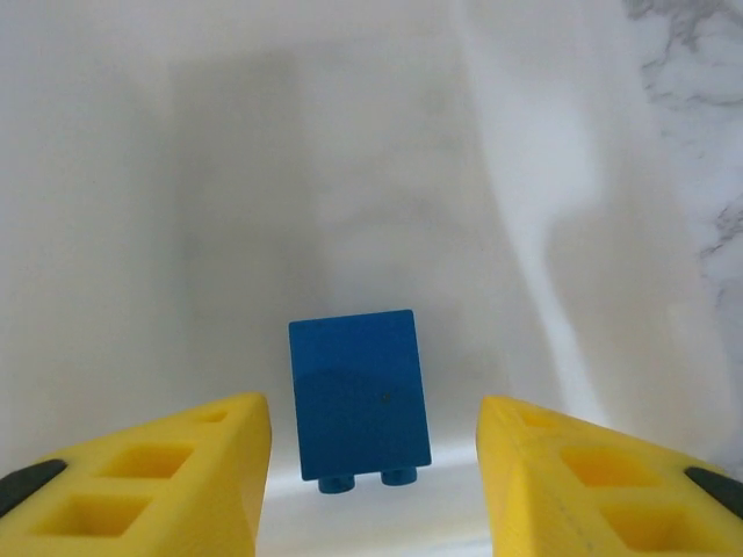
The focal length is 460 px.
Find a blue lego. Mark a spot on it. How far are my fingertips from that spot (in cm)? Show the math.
Where the fingertips would meet: at (374, 418), depth ≈ 9.5 cm
Blue lego: at (358, 395), depth ≈ 11.3 cm
Forward = object depth - fingertip depth = 11.3 - 9.5 = 1.8 cm
Right of the fingertips ≈ -0.4 cm
Down from the fingertips ≈ 0.0 cm
Distance = √(forward² + right² + down²) = √(1.8² + (-0.4)² + 0.0²) = 1.8 cm
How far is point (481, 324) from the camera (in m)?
0.151
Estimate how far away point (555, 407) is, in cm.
14.7
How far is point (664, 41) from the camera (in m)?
0.170
